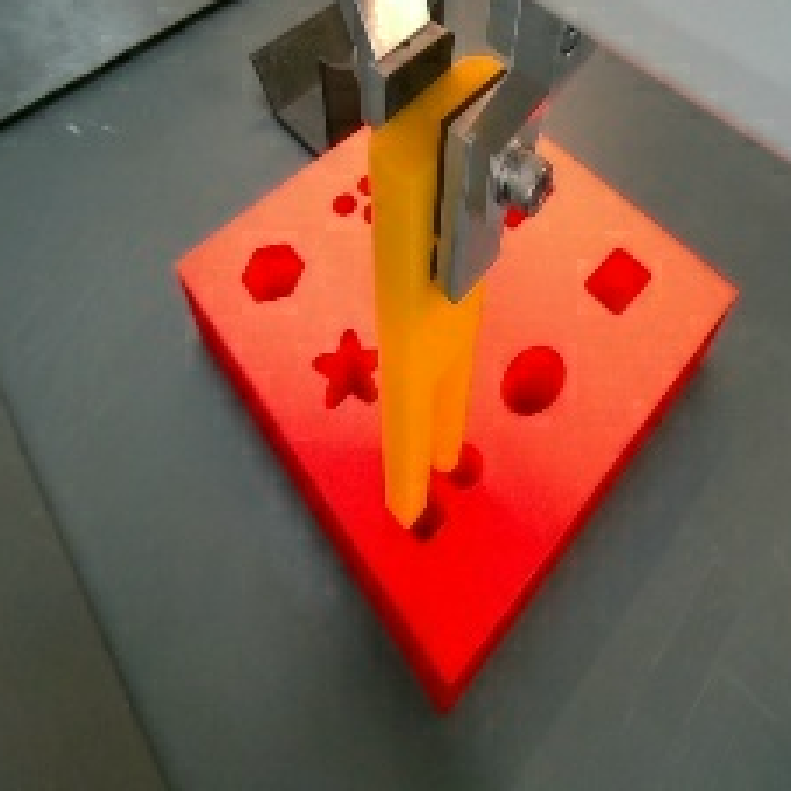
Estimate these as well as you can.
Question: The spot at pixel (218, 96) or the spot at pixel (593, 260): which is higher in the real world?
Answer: spot at pixel (593, 260)

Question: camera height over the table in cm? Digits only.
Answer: 28.1

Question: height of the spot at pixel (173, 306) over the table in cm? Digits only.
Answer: 0.0

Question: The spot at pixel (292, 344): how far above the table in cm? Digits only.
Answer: 4.9

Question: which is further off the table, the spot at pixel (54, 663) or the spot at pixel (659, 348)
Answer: spot at pixel (659, 348)

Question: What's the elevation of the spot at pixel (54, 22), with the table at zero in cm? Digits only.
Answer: 3.6

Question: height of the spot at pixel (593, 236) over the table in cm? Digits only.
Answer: 4.9

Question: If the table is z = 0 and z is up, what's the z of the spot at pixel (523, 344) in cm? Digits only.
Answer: 4.9

